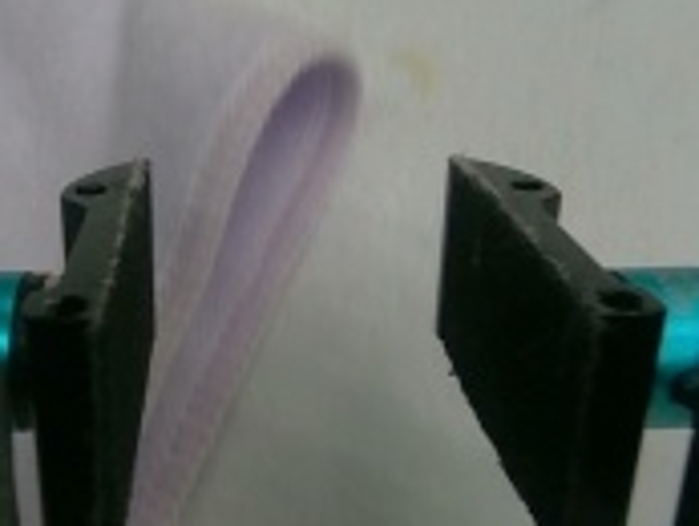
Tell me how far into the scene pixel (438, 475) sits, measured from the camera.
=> 124 mm
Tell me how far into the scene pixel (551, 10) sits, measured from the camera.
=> 162 mm
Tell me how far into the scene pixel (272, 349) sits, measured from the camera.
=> 130 mm
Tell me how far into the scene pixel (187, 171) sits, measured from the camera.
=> 130 mm
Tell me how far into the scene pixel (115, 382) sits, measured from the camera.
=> 75 mm
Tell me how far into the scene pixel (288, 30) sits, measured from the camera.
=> 152 mm
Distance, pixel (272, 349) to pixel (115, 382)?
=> 56 mm
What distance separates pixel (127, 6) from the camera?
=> 158 mm
